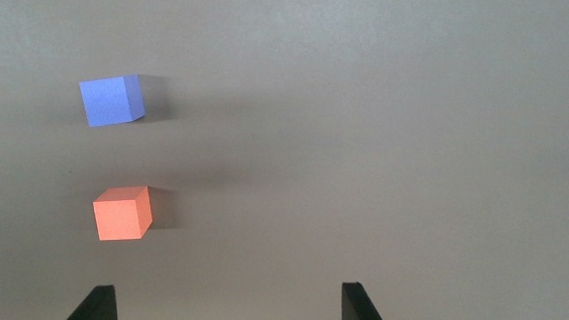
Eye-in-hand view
**When laying out callouts, which side of the orange block at pixel x=124, y=216, right or left, is farther from the gripper?**
left

**Suppose the orange block at pixel x=124, y=216 stays put and the gripper edges left from the camera's view. Does the gap between them shrink?**
yes

**If the blue block at pixel x=112, y=100 slid straight away from the gripper, which way would it move across this image, left or right?**
left

